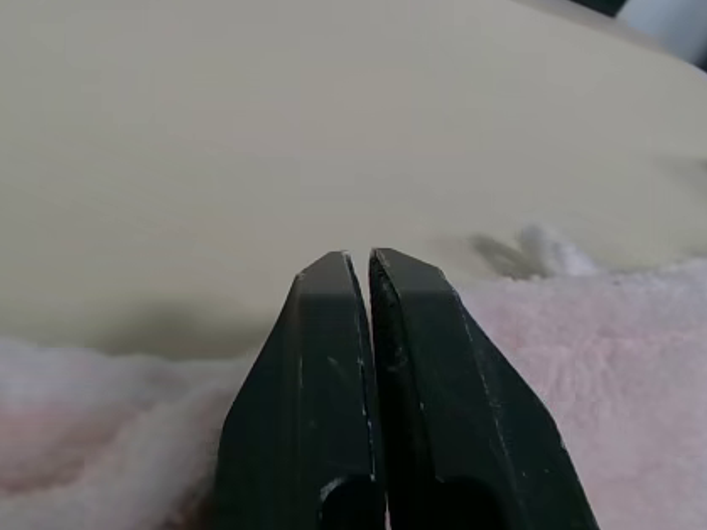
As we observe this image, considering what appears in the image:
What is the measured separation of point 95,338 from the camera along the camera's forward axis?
0.331ft

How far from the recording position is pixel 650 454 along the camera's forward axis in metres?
0.13

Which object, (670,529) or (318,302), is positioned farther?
(670,529)

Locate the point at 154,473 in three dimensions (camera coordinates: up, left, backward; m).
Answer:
(-0.023, 0.022, -0.074)

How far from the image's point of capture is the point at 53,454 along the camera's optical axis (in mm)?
76

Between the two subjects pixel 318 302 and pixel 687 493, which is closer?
pixel 318 302

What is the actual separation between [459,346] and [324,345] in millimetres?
15

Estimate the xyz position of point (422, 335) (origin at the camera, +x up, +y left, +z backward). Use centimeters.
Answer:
(-0.8, -0.7, -7.5)

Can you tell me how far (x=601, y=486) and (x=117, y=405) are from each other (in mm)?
81

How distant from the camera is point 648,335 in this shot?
138mm

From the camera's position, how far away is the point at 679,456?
0.435 feet

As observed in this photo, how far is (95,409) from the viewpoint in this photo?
0.271 ft

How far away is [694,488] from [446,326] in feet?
0.27

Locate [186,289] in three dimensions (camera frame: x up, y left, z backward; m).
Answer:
(-0.005, 0.032, -0.126)

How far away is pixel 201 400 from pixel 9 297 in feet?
0.13

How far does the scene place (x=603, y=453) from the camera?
120 mm

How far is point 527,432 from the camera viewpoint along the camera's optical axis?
0.07 m

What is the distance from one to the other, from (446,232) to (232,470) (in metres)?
0.14

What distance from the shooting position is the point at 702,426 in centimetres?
14.0
